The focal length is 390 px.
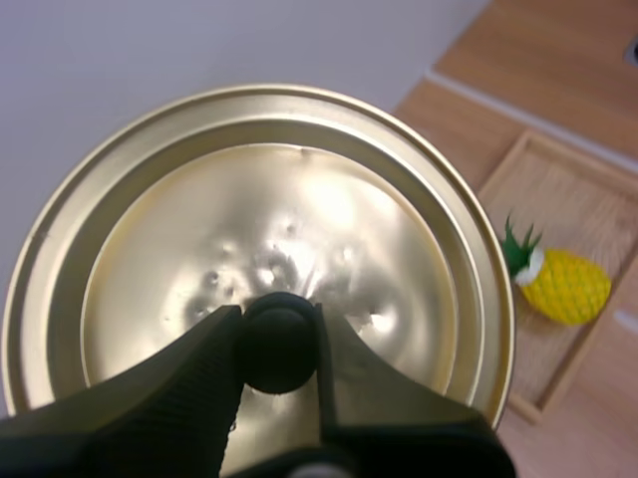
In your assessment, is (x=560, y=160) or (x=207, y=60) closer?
(x=207, y=60)

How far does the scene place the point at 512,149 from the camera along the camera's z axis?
421mm

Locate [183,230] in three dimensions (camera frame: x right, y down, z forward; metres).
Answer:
(-0.055, -0.003, 0.151)

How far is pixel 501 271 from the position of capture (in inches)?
5.80

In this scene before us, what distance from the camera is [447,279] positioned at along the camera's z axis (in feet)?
0.51

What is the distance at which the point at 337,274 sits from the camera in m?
0.15

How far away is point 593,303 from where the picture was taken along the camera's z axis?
1.030 feet

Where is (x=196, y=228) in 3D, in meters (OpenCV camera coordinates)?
(-0.050, -0.004, 0.152)

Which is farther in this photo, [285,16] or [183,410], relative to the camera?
[285,16]

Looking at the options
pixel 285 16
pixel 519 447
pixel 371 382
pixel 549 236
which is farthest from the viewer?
pixel 549 236

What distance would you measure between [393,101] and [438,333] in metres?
0.39

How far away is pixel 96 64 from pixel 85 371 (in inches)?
5.77

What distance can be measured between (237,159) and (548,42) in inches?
20.93

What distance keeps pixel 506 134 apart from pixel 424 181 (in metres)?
0.36

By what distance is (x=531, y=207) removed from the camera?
0.41 meters

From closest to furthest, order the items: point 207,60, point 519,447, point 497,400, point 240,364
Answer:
point 240,364 < point 497,400 < point 207,60 < point 519,447

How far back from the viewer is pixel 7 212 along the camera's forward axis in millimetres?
192

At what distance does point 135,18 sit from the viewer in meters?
0.19

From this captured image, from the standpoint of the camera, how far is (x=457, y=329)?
154 millimetres

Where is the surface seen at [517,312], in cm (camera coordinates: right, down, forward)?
(18.2, 7.1, 36.7)

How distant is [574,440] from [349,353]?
0.35 m

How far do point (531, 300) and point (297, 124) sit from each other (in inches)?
11.28

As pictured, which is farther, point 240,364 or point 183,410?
point 240,364
